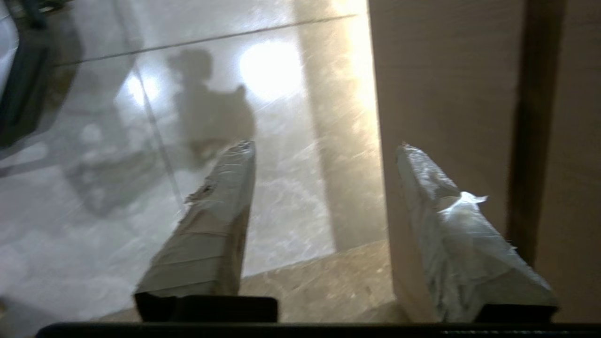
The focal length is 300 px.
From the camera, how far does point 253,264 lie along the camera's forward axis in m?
0.75

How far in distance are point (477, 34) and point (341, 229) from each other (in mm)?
584

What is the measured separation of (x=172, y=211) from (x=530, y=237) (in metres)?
0.64

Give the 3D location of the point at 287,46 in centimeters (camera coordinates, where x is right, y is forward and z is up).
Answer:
(-3.2, 61.4, 24.9)

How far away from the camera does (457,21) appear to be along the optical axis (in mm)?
270

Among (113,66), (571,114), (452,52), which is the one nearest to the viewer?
(571,114)

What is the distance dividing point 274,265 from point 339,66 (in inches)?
19.65

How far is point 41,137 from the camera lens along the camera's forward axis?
58.1 cm

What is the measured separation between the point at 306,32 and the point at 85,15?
0.40 metres

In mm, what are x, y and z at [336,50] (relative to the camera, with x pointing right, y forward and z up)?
(72, 636, 249)

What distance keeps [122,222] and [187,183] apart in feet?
0.55

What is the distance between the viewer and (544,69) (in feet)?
0.67

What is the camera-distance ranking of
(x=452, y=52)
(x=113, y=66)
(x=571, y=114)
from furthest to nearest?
(x=113, y=66)
(x=452, y=52)
(x=571, y=114)

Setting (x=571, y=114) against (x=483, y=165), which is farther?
(x=483, y=165)

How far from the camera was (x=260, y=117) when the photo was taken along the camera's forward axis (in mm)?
647

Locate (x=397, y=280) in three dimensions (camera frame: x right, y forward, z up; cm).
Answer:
(18.4, 58.4, -21.4)

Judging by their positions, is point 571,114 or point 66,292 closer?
point 571,114

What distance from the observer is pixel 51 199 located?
62.0 centimetres

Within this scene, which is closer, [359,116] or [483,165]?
[483,165]

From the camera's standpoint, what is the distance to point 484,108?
0.27 metres

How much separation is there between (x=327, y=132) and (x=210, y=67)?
0.28 m

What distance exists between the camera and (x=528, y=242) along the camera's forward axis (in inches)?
10.03

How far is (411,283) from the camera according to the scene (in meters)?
0.54
